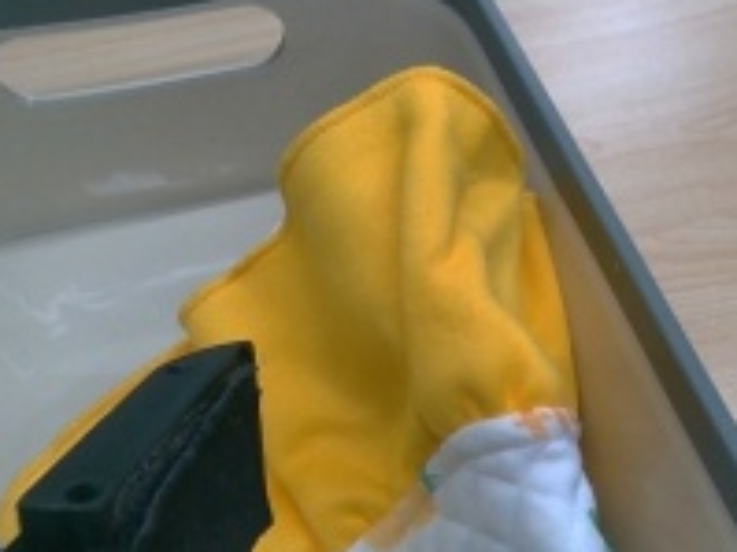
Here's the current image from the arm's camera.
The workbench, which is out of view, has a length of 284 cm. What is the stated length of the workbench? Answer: The stated length of the workbench is 284 cm.
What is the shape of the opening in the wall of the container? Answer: An elongated slot with rounded ends
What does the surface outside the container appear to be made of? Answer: The surface appears to be made of wood or a wood-look material.
How far does the spot at pixel 731,516 lie from the point of view of this shot? Answer: 14.8 cm
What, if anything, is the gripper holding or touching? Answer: The visible black gripper part overlaps the yellow fabric in view, but it is not clear whether it is touching or holding it.
